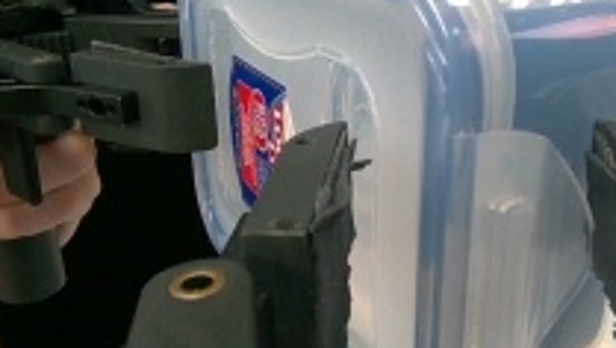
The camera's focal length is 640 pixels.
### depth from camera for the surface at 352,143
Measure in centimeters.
Approx. 11.0 cm

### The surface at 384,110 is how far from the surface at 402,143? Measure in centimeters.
Approx. 0.6 cm

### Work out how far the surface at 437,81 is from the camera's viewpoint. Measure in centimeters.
Approx. 8.3 cm

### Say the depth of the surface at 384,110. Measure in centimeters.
Approx. 9.6 cm

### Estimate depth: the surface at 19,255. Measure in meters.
Approx. 0.281 m

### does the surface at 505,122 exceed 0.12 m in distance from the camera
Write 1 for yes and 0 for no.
0

